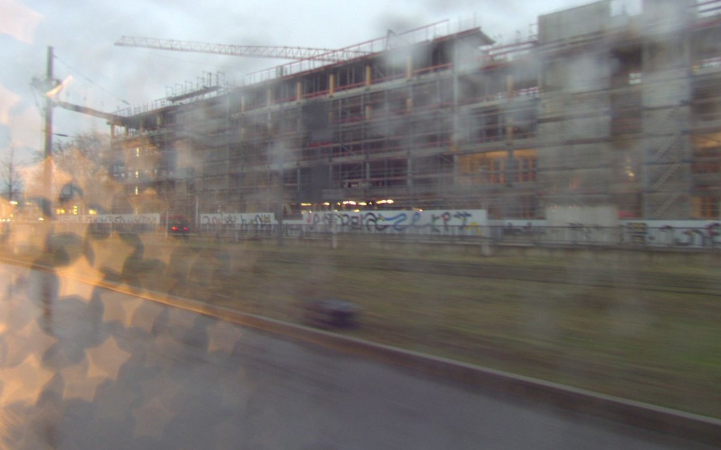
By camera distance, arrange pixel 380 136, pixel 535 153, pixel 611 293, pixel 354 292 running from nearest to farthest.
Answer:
pixel 354 292, pixel 611 293, pixel 535 153, pixel 380 136

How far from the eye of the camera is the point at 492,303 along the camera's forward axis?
10114 mm

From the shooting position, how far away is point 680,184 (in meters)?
39.3

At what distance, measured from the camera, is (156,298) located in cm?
997

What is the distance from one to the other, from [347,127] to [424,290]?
46630 millimetres

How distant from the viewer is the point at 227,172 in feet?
240

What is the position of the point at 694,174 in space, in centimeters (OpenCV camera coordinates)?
(2466, -366, 3953)

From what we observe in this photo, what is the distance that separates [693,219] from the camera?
3795 centimetres

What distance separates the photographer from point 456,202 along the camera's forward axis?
4870 centimetres

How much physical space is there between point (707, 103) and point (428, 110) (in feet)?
90.1

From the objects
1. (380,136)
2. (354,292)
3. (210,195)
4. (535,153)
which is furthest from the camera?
(210,195)

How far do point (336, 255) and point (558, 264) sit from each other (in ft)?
44.4

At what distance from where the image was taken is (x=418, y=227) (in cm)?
4499

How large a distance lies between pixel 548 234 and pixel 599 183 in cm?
753

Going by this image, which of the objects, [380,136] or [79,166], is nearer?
[79,166]

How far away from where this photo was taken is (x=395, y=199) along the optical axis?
54635 mm

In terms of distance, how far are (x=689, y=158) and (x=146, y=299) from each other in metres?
40.9

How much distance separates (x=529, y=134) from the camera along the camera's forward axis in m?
51.2

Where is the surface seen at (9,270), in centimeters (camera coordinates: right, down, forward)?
(-1240, 155, 1829)

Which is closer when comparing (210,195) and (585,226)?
(585,226)

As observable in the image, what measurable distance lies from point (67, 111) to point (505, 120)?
125 ft

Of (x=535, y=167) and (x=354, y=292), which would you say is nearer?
(x=354, y=292)

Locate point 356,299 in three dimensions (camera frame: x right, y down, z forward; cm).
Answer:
(-7, 147, 1083)
